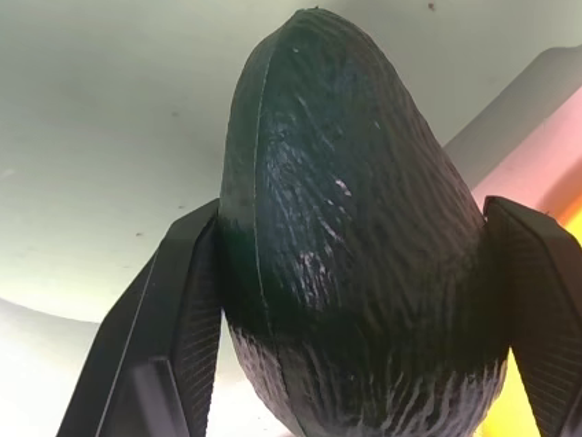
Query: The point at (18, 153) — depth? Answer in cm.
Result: 16.2 cm
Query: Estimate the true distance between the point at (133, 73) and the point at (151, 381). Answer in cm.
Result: 10.4 cm
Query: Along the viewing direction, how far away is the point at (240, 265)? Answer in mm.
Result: 102 mm
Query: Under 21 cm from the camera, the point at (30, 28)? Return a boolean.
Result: True
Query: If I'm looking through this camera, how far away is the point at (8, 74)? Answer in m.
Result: 0.153 m
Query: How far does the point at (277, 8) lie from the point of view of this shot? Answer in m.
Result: 0.156 m
